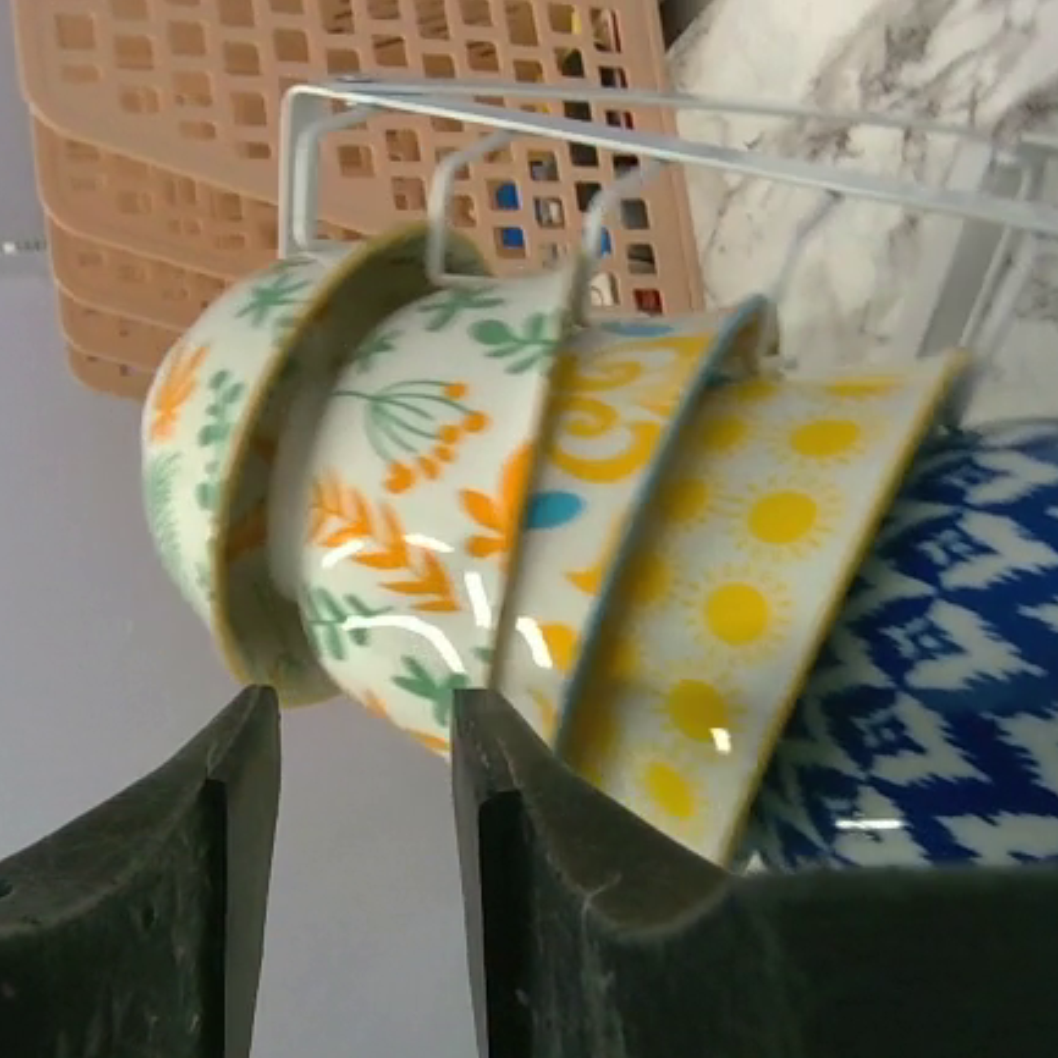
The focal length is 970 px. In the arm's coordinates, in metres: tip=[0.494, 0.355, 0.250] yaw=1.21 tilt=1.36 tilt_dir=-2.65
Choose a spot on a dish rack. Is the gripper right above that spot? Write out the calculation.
Dish rack: at (602, 96)
Going straight down, the gripper lands at: (559, 685)
Gap right in the picture ≈ -0.265 m, after correcting for the viewing angle (in raw pixels, the point is right of the landing spot)
Gap up in the picture ≈ 0.178 m
Picture right, in the arm's axes = (cos(yaw), sin(yaw)) = (cos(1.21), sin(1.21)) = (0.353, 0.936)
Picture up, in the arm's axes = (-sin(yaw), cos(yaw)) = (-0.936, 0.353)
Move = gap right × picture right + gap up × picture up = -0.265 × (0.353, 0.936) + 0.178 × (-0.936, 0.353) = (-0.260, -0.185) m
Target = tip + move = (0.494, 0.355) + (-0.260, -0.185) = (0.234, 0.170) m
Length of the move = √((-0.260)² + (-0.185)²) = 0.319 m
Lined up (within 0.02 m)? 0.319 ≥ 0.02, so no
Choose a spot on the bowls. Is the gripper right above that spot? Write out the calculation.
Bowls: at (433, 521)
Going straight down, the gripper lands at: (559, 685)
Gap right in the picture ≈ -0.021 m
Gap up in the picture ≈ 0.025 m
Picture right, in the arm's axes = (cos(yaw), sin(yaw)) = (cos(1.21), sin(1.21)) = (0.353, 0.936)
Picture up, in the arm's axes = (-sin(yaw), cos(yaw)) = (-0.936, 0.353)
Move = gap right × picture right + gap up × picture up = -0.021 × (0.353, 0.936) + 0.025 × (-0.936, 0.353) = (-0.031, -0.011) m
Target = tip + move = (0.494, 0.355) + (-0.031, -0.011) = (0.463, 0.344) m
Length of the move = √((-0.031)² + (-0.011)²) = 0.033 m
Lined up (within 0.02 m)? 0.033 ≥ 0.02, so no
